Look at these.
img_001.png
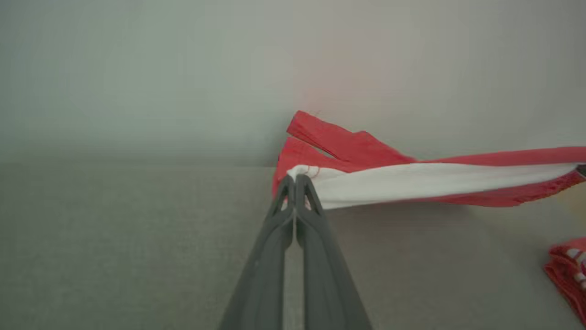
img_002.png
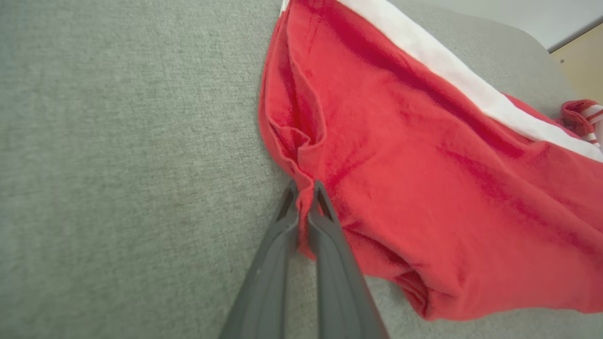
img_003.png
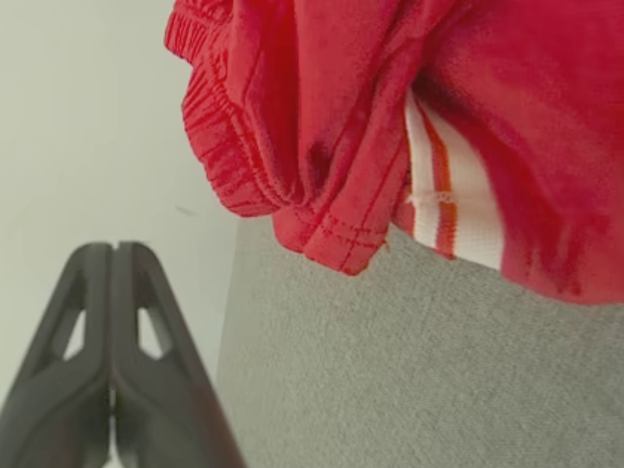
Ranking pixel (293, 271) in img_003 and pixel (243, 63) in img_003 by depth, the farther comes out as pixel (293, 271) in img_003.
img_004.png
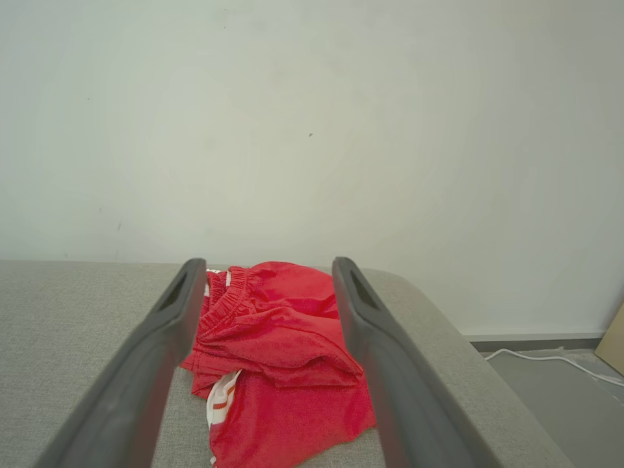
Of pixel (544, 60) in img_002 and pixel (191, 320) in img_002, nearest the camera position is pixel (191, 320) in img_002.
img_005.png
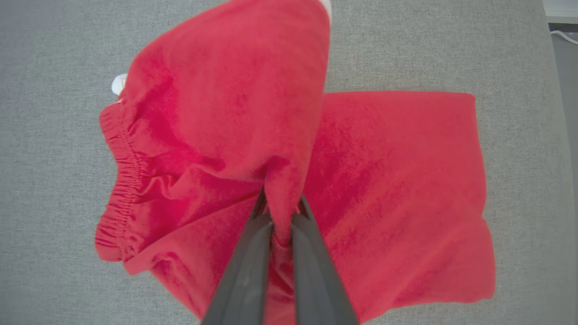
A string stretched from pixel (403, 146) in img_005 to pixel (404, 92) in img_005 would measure 4.4 cm.
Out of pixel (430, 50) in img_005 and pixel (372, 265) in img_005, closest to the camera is pixel (372, 265) in img_005.
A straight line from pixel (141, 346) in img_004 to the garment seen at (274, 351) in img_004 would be 19.3 cm long.
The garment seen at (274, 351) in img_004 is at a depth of 24.8 cm.
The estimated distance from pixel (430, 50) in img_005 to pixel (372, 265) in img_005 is 18.1 cm.
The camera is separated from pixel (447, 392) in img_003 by 22.3 cm.
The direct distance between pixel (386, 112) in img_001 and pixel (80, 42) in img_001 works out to 41.3 cm.
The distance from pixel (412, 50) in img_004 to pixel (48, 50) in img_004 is 61.1 cm.
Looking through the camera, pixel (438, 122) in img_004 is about 62.7 cm away.
